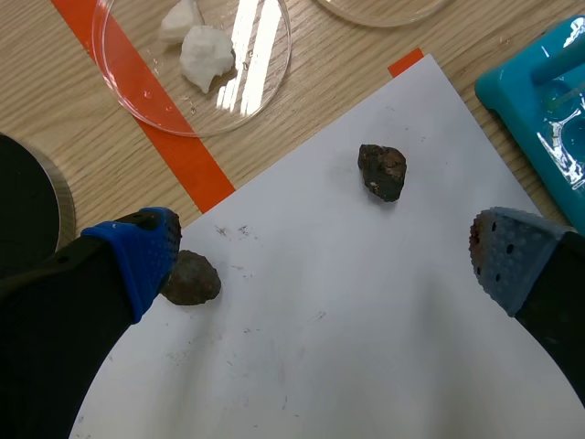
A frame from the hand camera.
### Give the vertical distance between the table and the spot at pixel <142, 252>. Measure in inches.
3.4 inches

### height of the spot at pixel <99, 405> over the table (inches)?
0.0 inches

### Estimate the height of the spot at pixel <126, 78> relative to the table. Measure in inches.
0.0 inches

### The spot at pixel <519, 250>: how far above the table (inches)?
3.7 inches

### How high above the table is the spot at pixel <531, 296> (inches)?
3.7 inches

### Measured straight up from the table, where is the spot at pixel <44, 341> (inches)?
4.4 inches

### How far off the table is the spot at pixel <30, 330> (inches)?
4.5 inches

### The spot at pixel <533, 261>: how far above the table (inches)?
3.9 inches

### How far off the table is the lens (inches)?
6.9 inches

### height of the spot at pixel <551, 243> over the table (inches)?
4.1 inches

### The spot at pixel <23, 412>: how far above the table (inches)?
4.5 inches

